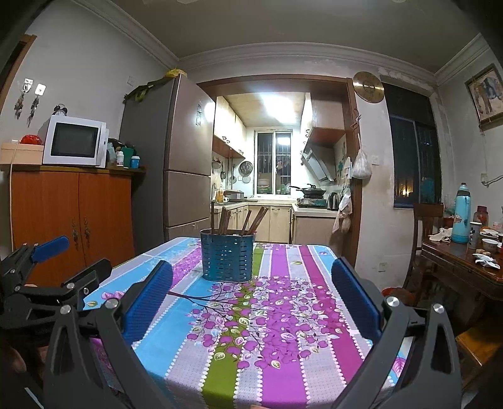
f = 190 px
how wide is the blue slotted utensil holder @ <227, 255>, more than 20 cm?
no
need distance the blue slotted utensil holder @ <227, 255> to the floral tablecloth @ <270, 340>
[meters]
0.269 m
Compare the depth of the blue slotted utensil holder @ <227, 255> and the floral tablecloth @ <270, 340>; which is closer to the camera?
the floral tablecloth
